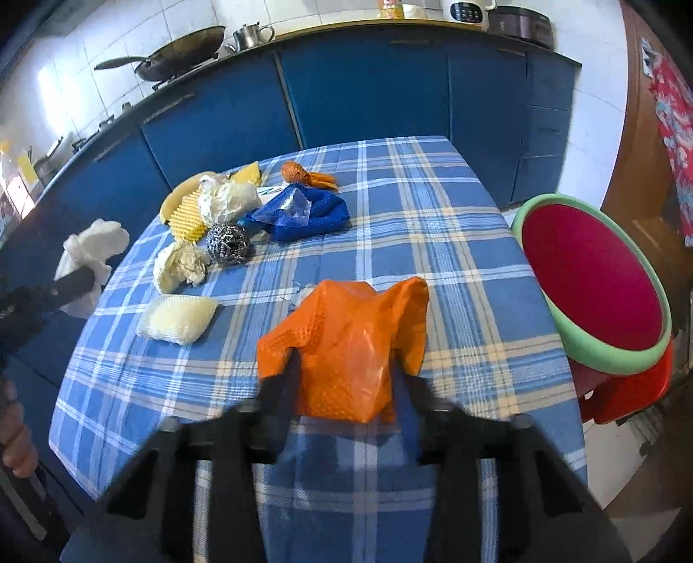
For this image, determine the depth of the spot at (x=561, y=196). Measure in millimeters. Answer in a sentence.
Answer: Relative to the camera, the spot at (x=561, y=196) sits at a depth of 253 millimeters.
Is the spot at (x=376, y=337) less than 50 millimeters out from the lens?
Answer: No.
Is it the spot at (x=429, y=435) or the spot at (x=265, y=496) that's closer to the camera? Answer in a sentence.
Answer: In this photo, of the spot at (x=429, y=435) and the spot at (x=265, y=496), the one closer to the camera is the spot at (x=429, y=435).
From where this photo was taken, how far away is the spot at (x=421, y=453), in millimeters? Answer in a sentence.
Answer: The spot at (x=421, y=453) lies at roughly 62 millimeters from the camera.
